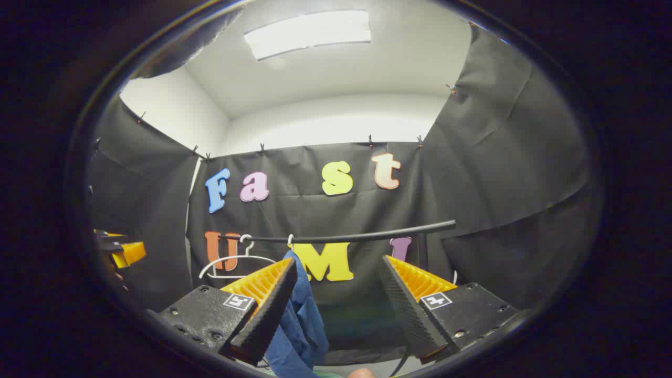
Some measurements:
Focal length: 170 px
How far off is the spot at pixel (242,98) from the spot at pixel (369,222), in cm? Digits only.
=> 263.1
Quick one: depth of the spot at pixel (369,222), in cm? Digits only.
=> 92.7
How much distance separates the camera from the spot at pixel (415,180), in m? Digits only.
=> 1.008
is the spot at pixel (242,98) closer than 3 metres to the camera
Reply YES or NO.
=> YES
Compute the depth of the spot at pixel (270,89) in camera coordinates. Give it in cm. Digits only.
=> 185.7
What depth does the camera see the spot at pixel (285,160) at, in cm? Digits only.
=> 113.2
